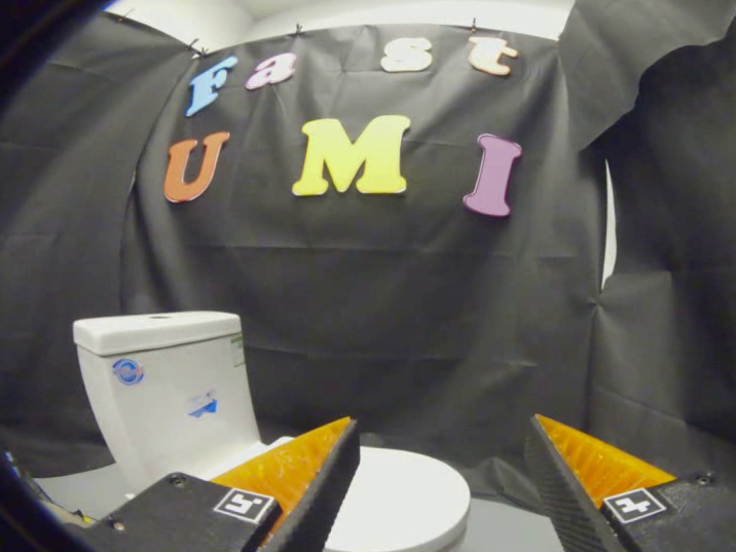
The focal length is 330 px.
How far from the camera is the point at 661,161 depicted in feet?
1.566

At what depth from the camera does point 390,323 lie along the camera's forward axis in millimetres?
1066

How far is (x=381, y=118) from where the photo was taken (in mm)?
1019

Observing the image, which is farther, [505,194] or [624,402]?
[505,194]

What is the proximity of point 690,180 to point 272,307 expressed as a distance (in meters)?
1.260

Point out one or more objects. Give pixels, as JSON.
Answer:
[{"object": "tank", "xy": [167, 387]}]

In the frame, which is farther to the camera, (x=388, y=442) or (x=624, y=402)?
(x=388, y=442)

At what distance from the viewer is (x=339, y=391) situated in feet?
3.646

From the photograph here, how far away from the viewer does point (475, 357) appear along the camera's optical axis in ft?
3.334

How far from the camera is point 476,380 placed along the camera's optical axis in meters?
1.008

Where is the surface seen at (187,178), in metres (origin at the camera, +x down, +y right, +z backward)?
(-0.454, -0.769, -1.150)

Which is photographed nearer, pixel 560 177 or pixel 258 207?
pixel 560 177

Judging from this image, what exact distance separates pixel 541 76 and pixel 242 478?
1387 millimetres

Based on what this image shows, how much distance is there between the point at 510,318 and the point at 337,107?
1.035 m

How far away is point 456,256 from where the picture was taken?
101.2 centimetres

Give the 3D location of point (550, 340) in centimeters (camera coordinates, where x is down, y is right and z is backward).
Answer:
(22.4, 54.1, -87.0)

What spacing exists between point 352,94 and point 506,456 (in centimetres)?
160.2

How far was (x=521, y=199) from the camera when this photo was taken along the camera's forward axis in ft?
3.100
